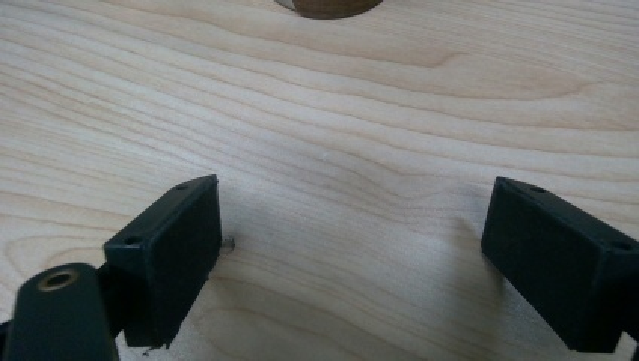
which is nearer, pixel (x=312, y=62) or pixel (x=478, y=304) -> pixel (x=478, y=304)
Find the distance between pixel (x=359, y=342) and the camera. Answer in m. -> 0.089
From this vantage point, how far off is pixel (x=148, y=166) in m? -> 0.115
checking depth order, pixel (x=103, y=66) or pixel (x=568, y=196) nearer the camera? -> pixel (x=568, y=196)
Tell me the distance from the camera to pixel (x=285, y=77). Answer in m. -> 0.133
Work out how far pixel (x=285, y=77) is from pixel (x=312, y=62). Answer in m. -> 0.014
Estimate the distance that separates pixel (x=478, y=304) and pixel (x=359, y=342). Answer in m. -> 0.036
